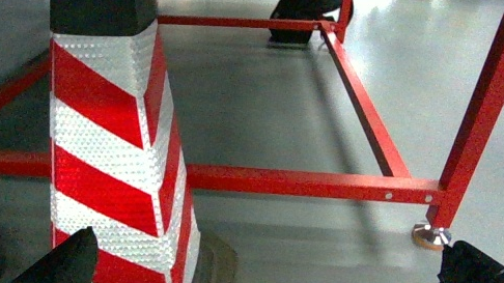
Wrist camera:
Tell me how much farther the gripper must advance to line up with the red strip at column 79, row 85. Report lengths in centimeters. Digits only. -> 37.2
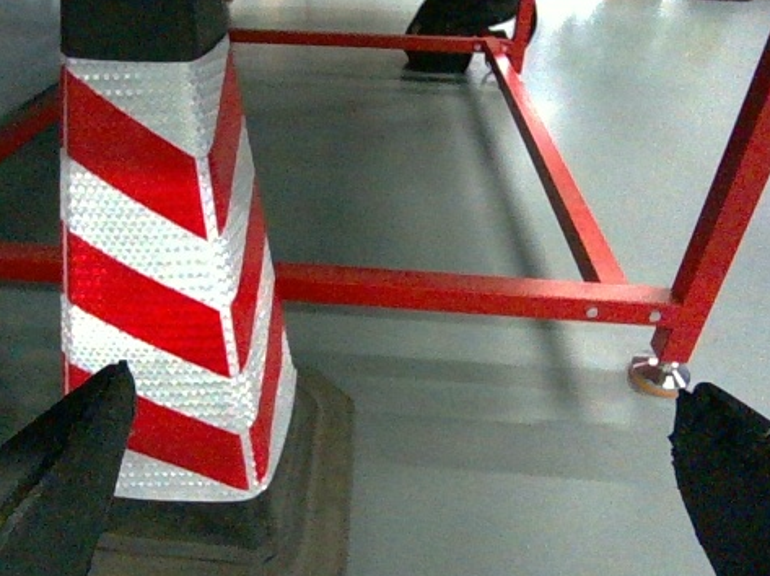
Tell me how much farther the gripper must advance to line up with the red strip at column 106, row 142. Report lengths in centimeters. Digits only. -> 37.2
